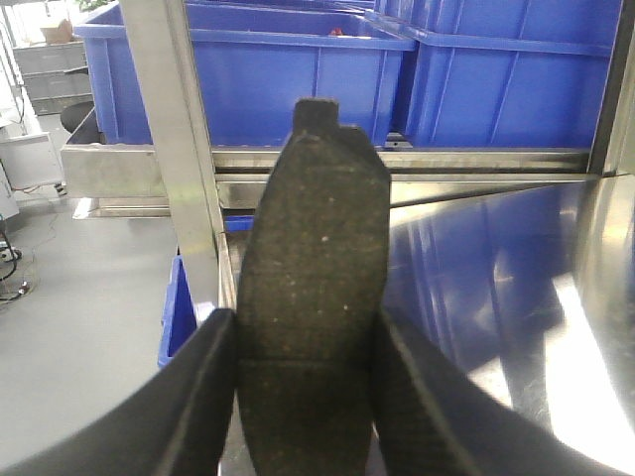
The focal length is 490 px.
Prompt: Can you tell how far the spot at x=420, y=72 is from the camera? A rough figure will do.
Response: 29 inches

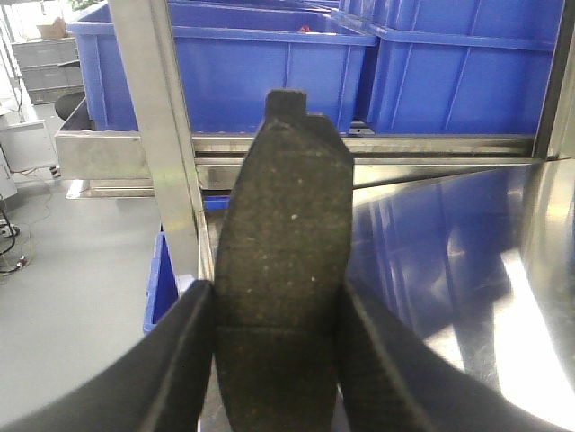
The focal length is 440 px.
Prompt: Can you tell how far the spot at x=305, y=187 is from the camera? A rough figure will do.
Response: 4 inches

